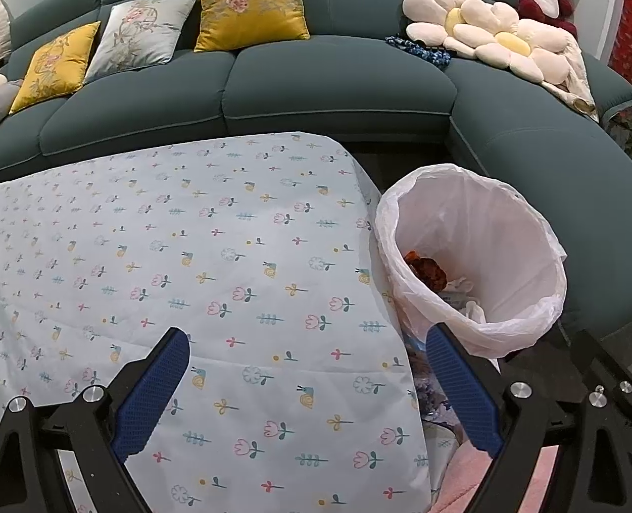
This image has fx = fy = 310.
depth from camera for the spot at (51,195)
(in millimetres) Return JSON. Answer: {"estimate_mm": 397}
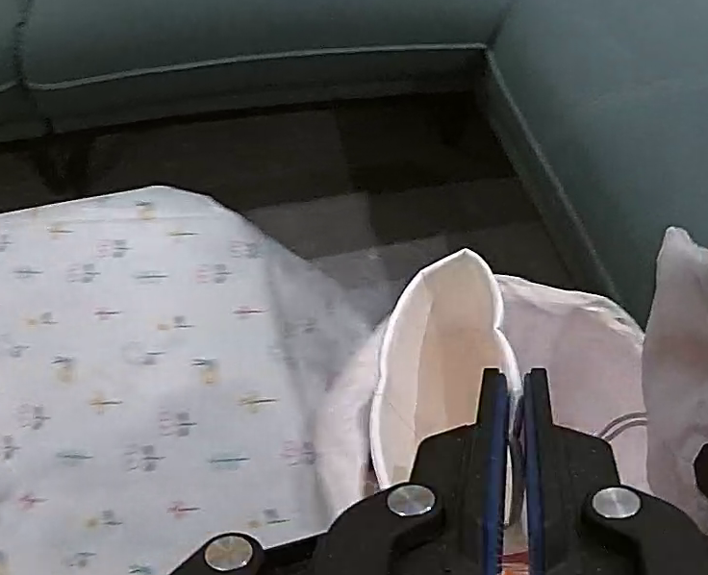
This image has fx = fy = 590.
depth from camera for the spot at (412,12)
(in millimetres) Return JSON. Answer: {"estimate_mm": 749}
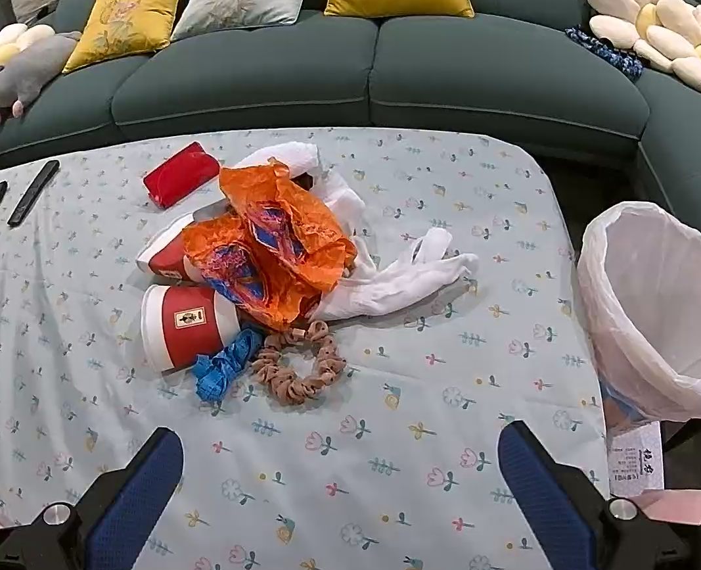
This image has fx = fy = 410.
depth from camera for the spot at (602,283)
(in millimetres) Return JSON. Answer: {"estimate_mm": 321}
